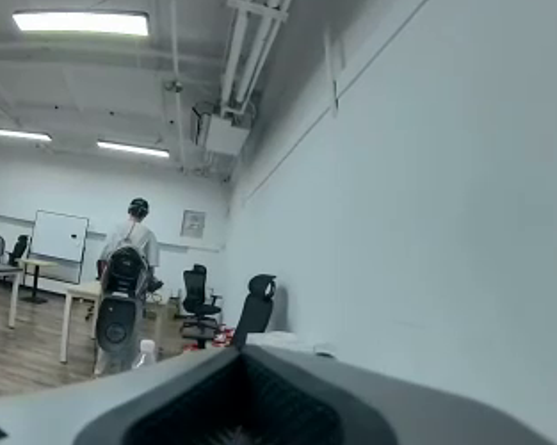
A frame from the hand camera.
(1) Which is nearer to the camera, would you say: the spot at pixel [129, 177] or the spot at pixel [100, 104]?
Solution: spot at pixel [100, 104]
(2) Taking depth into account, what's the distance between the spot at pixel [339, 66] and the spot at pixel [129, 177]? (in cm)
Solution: 439
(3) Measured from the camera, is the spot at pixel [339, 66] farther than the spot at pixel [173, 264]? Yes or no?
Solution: no
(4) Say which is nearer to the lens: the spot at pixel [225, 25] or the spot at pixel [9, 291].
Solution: spot at pixel [225, 25]
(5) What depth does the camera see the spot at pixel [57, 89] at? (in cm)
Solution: 296
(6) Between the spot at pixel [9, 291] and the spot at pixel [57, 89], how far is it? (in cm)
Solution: 364
